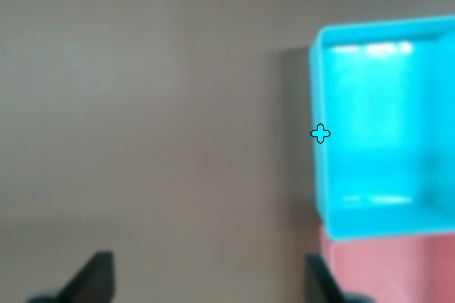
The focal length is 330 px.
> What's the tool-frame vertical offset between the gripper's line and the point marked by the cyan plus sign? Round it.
up: 3 centimetres
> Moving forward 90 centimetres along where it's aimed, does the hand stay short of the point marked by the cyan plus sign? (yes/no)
no
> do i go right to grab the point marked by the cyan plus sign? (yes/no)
yes
